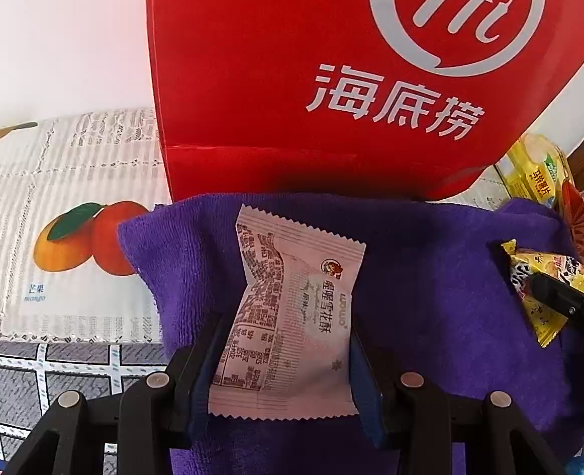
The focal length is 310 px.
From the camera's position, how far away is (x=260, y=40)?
0.310ft

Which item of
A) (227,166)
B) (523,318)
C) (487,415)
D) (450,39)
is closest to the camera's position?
(487,415)

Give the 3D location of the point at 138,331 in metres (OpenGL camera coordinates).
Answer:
(-0.077, -0.047, -0.136)

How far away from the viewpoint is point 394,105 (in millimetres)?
130

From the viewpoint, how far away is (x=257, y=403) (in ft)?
0.281

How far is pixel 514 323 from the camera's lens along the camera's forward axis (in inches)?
7.44

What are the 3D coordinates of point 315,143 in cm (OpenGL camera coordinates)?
(1.2, 4.7, -14.9)

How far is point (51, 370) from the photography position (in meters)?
0.109

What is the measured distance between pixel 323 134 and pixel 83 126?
19.0 cm

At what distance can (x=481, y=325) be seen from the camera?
18.1 centimetres

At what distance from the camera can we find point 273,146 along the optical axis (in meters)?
0.148

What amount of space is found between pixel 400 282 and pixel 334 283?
0.262ft

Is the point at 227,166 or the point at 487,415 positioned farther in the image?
the point at 227,166

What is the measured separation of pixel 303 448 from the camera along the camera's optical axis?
0.118 meters

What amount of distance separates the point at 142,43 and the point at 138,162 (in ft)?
0.295

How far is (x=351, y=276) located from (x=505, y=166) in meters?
0.283

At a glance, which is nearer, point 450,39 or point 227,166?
point 450,39

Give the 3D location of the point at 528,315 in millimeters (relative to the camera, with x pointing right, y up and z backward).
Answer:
(190, -61, -187)

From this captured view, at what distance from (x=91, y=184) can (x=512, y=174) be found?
15.27 inches

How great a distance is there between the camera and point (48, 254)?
141 mm

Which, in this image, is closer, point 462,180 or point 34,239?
point 34,239

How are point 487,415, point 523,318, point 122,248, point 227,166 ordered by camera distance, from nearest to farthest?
point 487,415, point 122,248, point 227,166, point 523,318

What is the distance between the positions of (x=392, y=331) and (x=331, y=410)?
8.1 centimetres
